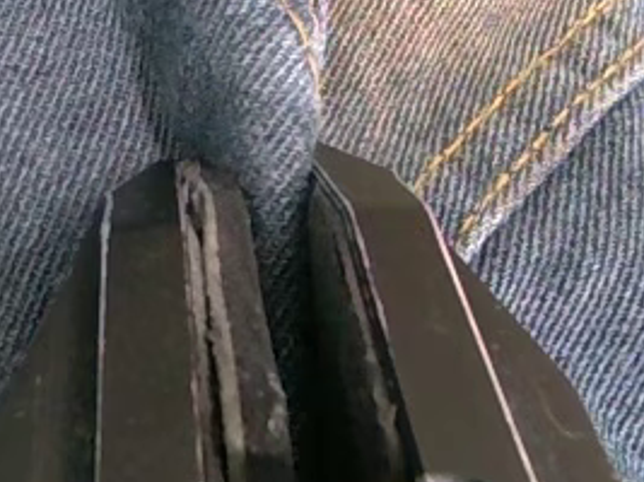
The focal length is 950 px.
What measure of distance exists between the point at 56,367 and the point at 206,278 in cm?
1.3

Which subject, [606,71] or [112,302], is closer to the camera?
[112,302]

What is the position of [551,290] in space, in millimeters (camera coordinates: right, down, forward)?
(24, 5, 104)

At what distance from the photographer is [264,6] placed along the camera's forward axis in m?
0.091

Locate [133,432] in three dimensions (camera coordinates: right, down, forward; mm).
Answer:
(-12, 12, 59)

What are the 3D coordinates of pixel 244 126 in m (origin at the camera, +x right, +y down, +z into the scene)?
(-0.007, -0.011, 0.089)

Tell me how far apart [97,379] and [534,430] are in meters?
0.029

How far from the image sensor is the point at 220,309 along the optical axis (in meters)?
0.068

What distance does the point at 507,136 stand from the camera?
0.108 meters

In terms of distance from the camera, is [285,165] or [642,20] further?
[642,20]

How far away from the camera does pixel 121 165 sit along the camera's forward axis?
0.303 ft

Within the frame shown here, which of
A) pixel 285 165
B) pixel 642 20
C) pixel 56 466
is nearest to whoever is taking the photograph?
pixel 56 466

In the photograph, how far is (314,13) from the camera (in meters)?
0.094

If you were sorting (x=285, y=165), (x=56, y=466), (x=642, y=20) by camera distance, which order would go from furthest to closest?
(x=642, y=20) > (x=285, y=165) > (x=56, y=466)

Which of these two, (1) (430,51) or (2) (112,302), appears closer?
(2) (112,302)

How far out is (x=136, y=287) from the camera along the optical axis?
68 millimetres

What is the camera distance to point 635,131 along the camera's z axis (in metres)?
0.116

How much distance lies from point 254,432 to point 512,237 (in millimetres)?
52

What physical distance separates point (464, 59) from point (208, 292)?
5.3cm

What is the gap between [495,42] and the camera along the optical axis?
11.1 centimetres

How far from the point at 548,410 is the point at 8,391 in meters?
0.037

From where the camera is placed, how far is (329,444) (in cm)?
7.4
